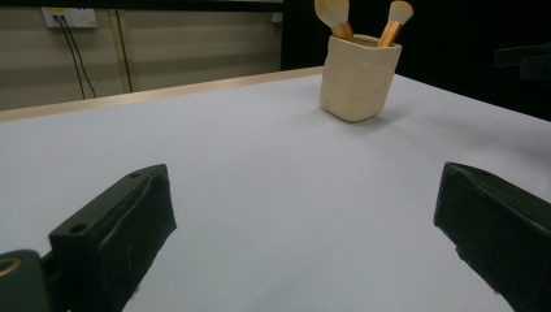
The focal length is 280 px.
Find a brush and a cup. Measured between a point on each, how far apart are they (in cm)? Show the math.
Brush: at (335, 16), depth: about 37.1 cm
Cup: at (360, 64), depth: about 36.8 cm
Gap across the image: about 7.2 cm
Depth gap = 37.1 - 36.8 = 0.3 cm
Distance = sqrt(gap across the image^2 + depth gap^2) = sqrt(7.2^2 + 0.3^2) = 7.2 cm
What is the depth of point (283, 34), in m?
1.407
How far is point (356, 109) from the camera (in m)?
0.401
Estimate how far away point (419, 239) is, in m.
0.237
